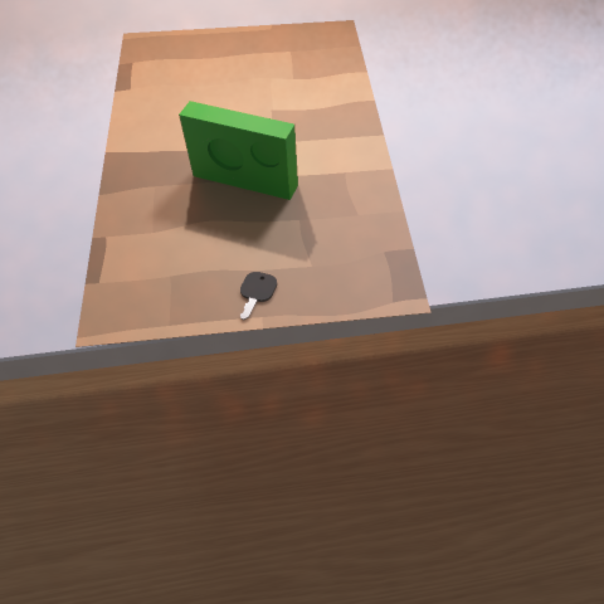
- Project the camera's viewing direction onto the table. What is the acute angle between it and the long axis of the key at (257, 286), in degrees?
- 22°
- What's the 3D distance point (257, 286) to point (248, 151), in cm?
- 12.3 centimetres
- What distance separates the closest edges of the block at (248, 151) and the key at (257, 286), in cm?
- 9.0 centimetres
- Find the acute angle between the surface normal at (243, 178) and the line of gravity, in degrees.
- 90°
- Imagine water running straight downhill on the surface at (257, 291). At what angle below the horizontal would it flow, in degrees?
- 0°
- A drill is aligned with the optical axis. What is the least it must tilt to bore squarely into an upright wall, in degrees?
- 53°
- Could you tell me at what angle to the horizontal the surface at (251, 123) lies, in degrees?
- 1°
